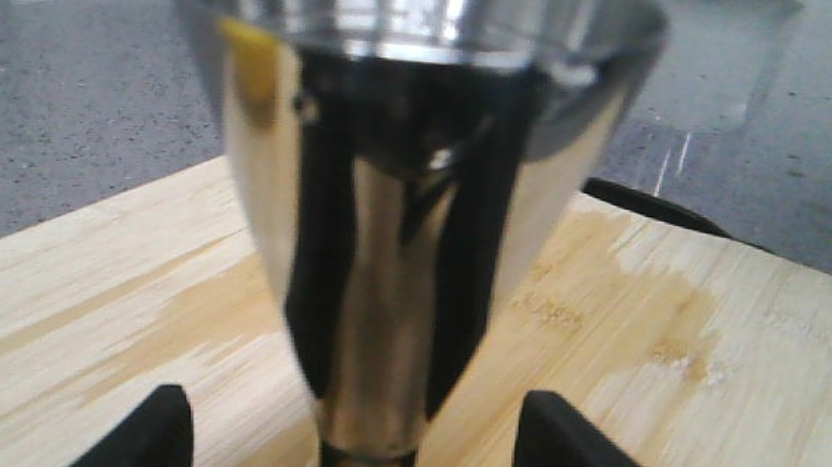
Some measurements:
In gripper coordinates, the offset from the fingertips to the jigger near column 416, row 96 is 0.4 cm right, 6.2 cm up and 4.1 cm back.
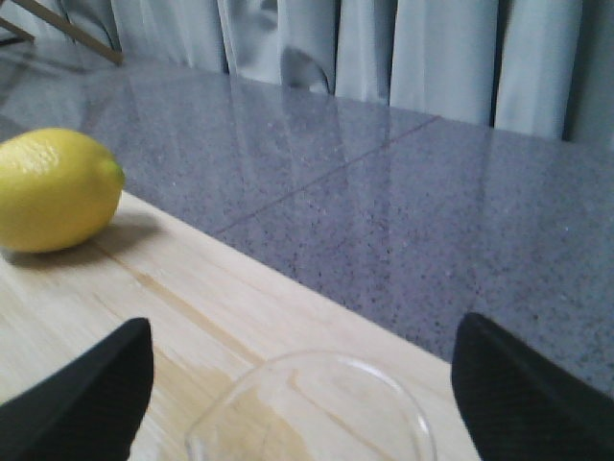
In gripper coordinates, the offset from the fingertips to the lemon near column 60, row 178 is 12.7 cm left, 0.6 cm up and 13.8 cm forward.
